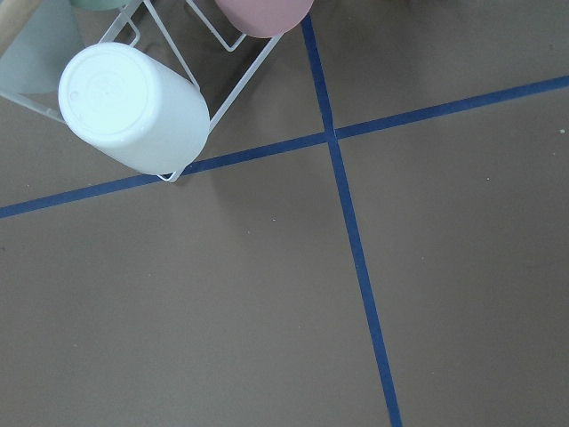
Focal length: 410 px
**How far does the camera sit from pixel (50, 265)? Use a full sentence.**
The distance from the camera to pixel (50, 265) comes out to 38.9 cm.

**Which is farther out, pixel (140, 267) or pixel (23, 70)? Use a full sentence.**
Between pixel (140, 267) and pixel (23, 70), the object deeper in the scene is pixel (140, 267).

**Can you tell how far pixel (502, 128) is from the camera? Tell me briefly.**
The camera is separated from pixel (502, 128) by 36.4 cm.

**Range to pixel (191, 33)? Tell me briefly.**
Looking through the camera, pixel (191, 33) is about 38.2 cm away.

